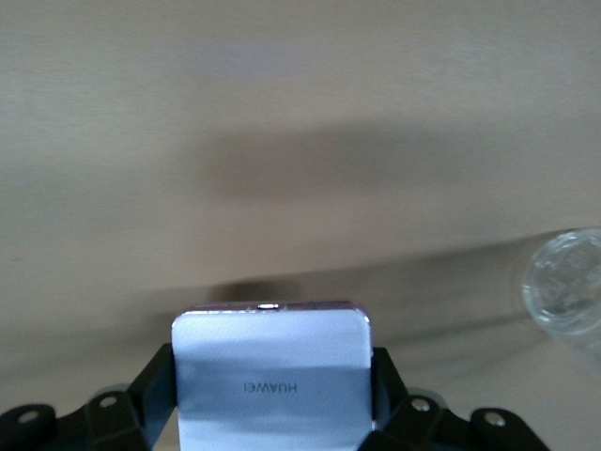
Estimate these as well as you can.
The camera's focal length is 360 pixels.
Operator: Is point <352, 411> in front of point <495, 353>, as seen from the camera?
Robot: Yes.
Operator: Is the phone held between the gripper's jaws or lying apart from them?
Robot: The phone is held between the gripper's jaws.
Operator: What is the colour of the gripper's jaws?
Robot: The gripper's jaws are black.
Operator: Judging from the image, how far is the phone at <269, 376> from point <495, 353>? Measure in inches.
Robot: 6 inches.
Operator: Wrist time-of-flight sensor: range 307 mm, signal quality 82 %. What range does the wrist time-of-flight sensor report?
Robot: 307 mm
Operator: At what distance from the camera does point <354, 267> appear? Measure in inches.
Robot: 7 inches.
Operator: I need to know which is nearer the camera, point <420, 69> or the phone at <269, 376>.
Robot: The phone at <269, 376>.
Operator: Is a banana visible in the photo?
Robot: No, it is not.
